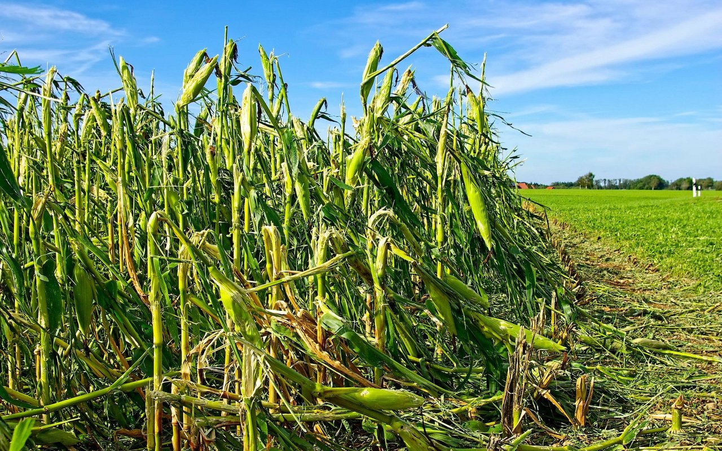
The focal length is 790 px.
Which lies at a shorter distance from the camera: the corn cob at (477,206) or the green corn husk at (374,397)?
The green corn husk.
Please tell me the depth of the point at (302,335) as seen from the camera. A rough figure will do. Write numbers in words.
One hundred ninety-five centimetres.
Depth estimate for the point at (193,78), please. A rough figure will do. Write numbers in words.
Two hundred twenty centimetres.
